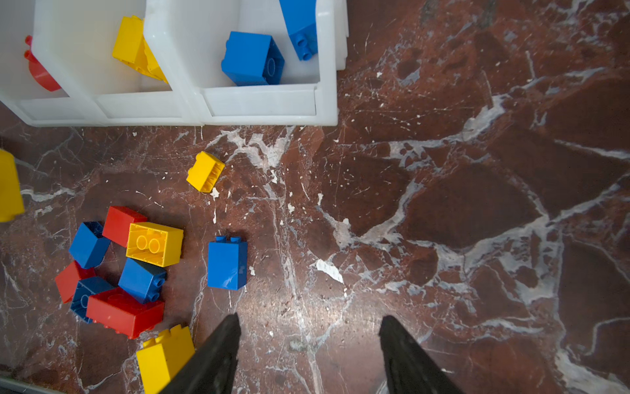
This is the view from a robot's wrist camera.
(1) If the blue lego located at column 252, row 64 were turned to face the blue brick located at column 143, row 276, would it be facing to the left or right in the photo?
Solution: left
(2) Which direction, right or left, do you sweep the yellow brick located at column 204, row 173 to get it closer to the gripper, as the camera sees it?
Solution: right
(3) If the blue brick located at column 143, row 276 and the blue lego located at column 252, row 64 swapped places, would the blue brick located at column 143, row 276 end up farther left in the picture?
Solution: no
